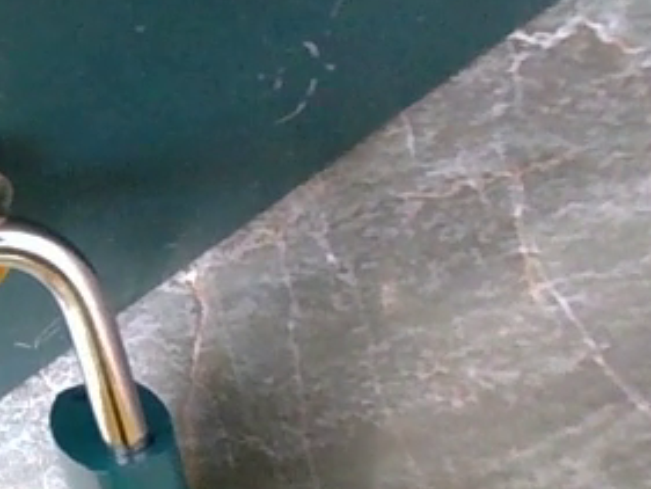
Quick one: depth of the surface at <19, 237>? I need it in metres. Roughly 0.070 m from the viewpoint.
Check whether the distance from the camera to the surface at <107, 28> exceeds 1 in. yes
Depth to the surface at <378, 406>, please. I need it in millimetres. The surface at <378, 406> sits about 95 mm away.
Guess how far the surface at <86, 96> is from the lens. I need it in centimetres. Somewhere near 7.0 cm.
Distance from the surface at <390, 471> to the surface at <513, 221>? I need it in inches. Around 1.1 in.
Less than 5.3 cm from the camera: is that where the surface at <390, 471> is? no
